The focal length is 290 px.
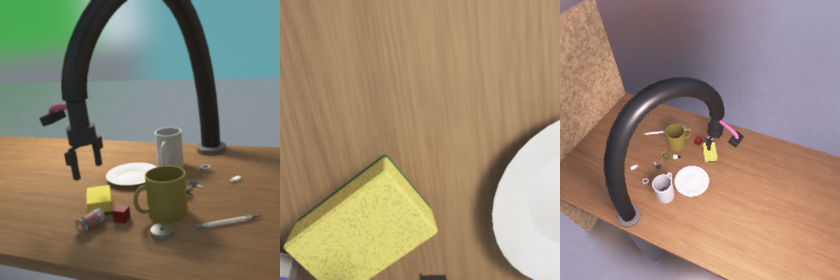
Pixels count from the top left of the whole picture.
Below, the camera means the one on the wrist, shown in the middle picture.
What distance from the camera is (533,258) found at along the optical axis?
237mm

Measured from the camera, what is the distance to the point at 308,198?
0.701ft

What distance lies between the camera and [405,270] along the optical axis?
241 millimetres

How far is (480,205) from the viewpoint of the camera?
232 millimetres

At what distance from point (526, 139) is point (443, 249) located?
111 mm

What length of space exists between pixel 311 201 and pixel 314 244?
3.9 cm

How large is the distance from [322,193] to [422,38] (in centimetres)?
13.4

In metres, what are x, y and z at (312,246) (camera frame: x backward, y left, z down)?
(-0.186, 0.071, 0.071)

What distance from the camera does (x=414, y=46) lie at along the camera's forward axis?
19.3cm

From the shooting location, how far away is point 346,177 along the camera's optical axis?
0.213 metres

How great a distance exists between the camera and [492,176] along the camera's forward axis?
226 mm

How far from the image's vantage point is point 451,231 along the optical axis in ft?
0.774

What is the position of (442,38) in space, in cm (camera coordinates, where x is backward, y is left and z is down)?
(-19.3, -1.4, -6.7)

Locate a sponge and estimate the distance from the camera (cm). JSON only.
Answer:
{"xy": [362, 227], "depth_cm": 18.6}
